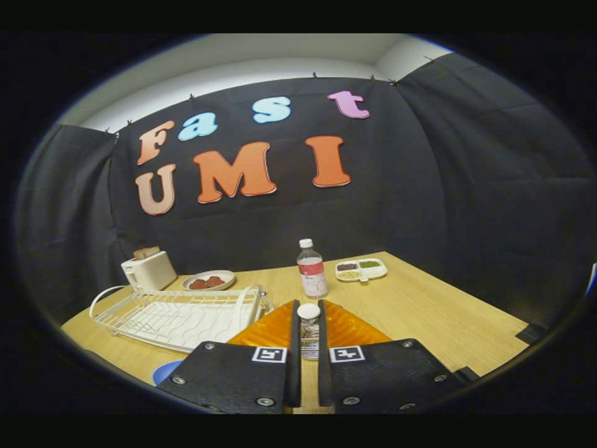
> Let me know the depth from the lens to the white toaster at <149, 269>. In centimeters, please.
54.7
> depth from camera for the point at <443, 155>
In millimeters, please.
666
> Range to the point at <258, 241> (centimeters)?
79.2
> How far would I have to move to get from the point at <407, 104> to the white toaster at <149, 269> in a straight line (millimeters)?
1318
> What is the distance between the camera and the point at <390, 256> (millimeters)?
717
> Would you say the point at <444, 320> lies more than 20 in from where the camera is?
No
